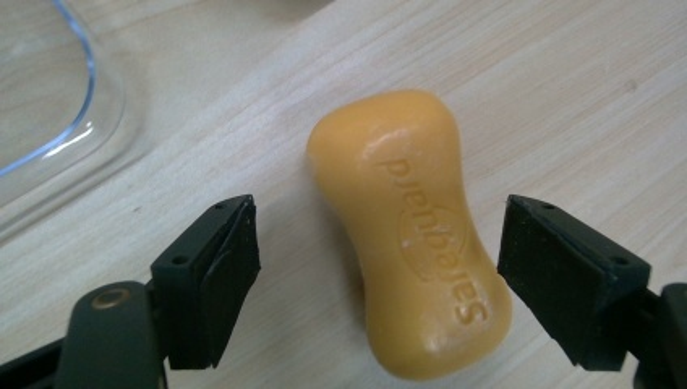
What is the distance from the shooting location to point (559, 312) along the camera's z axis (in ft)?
0.25

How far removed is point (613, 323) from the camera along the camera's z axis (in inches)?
2.60

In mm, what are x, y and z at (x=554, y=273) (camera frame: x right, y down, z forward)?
(47, 17, 77)

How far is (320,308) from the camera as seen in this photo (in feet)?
0.44

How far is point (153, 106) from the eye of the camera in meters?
0.12

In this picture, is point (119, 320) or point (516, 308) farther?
point (516, 308)

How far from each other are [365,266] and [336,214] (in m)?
0.03

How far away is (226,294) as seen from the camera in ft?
0.25

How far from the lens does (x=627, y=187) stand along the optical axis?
0.512 ft

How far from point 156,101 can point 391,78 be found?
0.09m

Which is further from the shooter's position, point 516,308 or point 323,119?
point 516,308

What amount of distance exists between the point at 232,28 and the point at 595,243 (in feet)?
0.42

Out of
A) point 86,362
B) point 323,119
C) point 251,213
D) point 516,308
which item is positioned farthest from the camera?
point 516,308

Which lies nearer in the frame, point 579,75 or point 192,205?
point 192,205

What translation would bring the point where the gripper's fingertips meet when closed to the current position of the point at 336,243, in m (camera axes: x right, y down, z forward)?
(-0.012, 0.011, 0.022)

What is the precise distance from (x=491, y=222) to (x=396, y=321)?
6.3 cm

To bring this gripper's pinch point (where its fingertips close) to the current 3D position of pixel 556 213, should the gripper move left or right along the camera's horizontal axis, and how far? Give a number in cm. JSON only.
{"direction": "right", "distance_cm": 4.2}

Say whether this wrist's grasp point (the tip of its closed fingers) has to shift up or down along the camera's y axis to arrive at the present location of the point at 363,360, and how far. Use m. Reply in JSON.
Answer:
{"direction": "down", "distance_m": 0.058}

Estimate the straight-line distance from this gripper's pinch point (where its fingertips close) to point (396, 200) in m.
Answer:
0.009

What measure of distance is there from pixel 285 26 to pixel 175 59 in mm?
41

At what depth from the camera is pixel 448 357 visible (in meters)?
0.11

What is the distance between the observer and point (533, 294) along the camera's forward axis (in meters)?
0.09

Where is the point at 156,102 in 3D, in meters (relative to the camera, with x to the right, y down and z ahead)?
(-0.066, -0.032, 0.123)

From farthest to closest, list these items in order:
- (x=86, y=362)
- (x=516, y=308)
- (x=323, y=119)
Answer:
(x=516, y=308) → (x=323, y=119) → (x=86, y=362)

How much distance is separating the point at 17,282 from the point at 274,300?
85 millimetres

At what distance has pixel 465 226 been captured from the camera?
117 mm

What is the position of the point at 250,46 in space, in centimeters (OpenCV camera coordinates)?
(-3.4, -5.4, 12.8)
